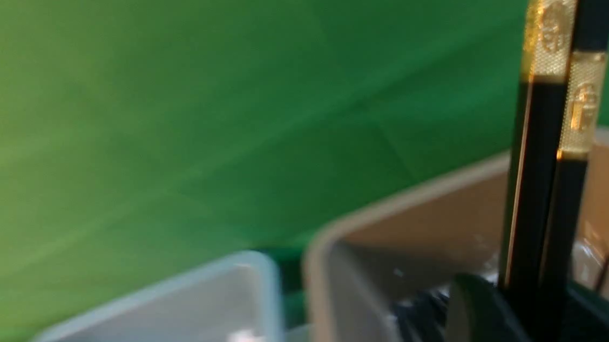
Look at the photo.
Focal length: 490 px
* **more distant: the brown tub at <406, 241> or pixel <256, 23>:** The brown tub at <406, 241>
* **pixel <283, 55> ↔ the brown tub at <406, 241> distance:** 15.5 centimeters
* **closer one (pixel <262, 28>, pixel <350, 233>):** Pixel <262, 28>
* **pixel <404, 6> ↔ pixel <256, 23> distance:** 7.7 centimeters
